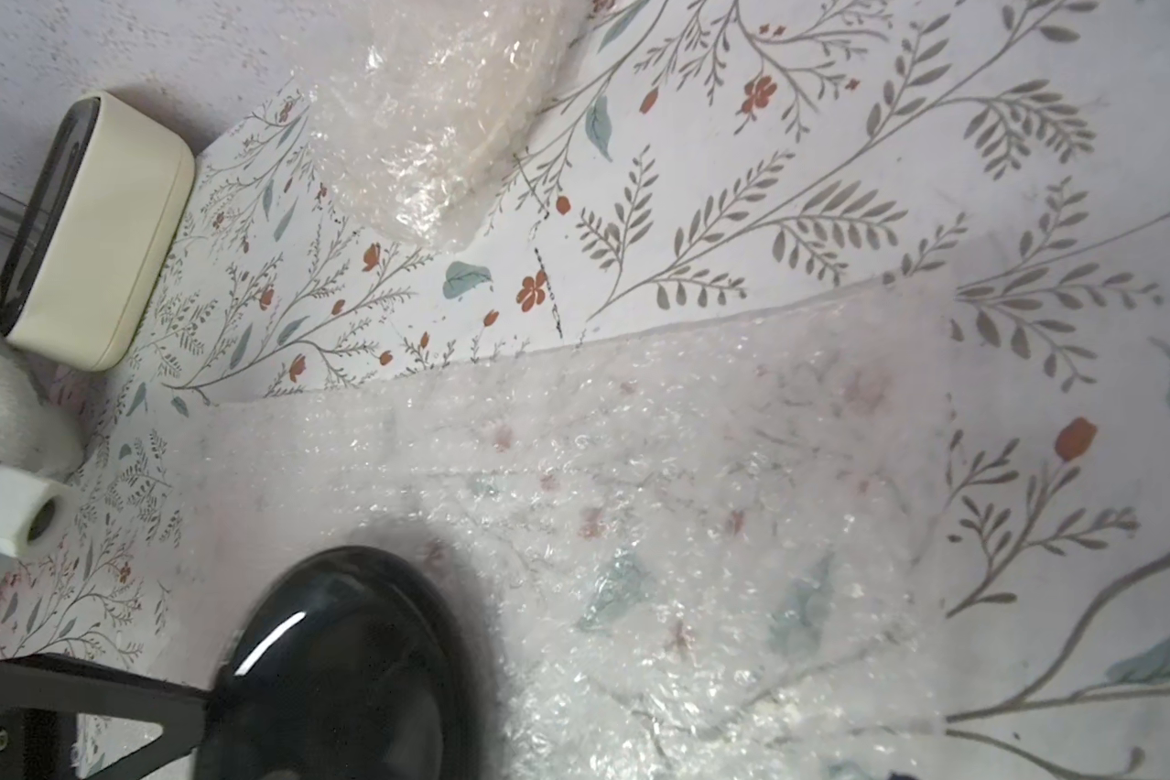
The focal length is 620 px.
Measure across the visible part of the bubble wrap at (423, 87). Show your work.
True span ~ 11.3 cm
Opposite edges: (308, 87), (550, 87)
Apparent span = 550 - 308 = 242 px
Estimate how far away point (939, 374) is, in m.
0.17
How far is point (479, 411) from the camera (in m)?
0.26
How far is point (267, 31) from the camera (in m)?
0.46
